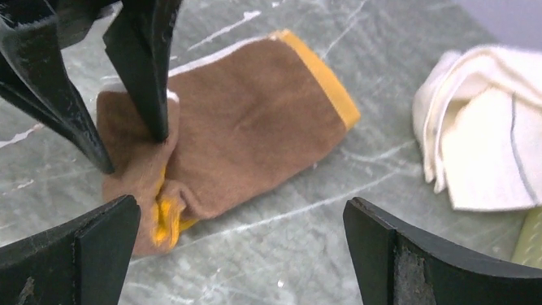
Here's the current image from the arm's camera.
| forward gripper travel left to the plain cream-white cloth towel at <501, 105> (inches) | 7.2 |
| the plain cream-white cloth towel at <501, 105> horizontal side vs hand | right |
